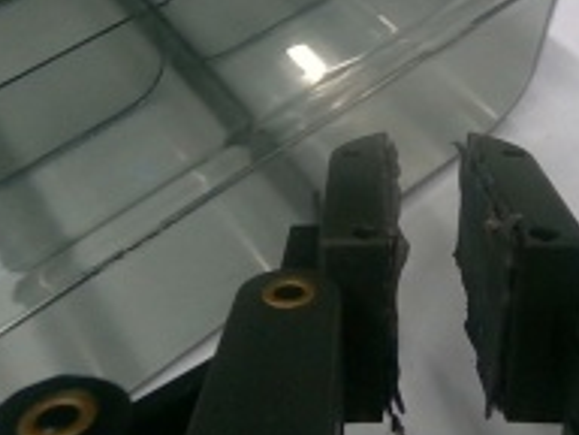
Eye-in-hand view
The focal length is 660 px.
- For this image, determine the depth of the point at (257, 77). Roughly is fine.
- 7 inches, roughly.
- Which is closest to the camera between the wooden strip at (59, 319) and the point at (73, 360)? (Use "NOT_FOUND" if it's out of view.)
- NOT_FOUND
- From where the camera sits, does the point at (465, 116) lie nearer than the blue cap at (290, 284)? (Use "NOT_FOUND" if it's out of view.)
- NOT_FOUND
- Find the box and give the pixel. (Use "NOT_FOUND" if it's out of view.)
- (101, 28)
